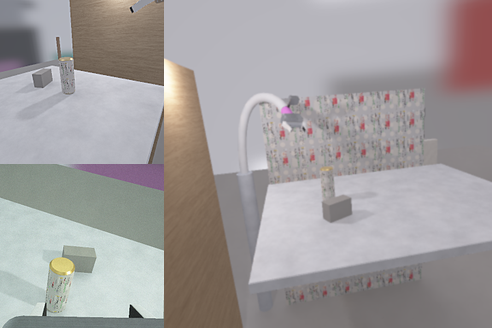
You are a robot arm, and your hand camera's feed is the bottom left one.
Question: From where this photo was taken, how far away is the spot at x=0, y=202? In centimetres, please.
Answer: I'd say 85 centimetres.

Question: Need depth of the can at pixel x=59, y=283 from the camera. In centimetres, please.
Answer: About 39 centimetres.

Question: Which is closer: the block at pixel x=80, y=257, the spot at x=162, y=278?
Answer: Looks like the block at pixel x=80, y=257.

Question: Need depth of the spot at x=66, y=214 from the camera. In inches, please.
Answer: About 114 inches from the camera.

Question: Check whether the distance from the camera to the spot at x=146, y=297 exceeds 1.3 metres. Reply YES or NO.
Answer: NO.

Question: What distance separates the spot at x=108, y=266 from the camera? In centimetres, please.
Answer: I'd say 63 centimetres.

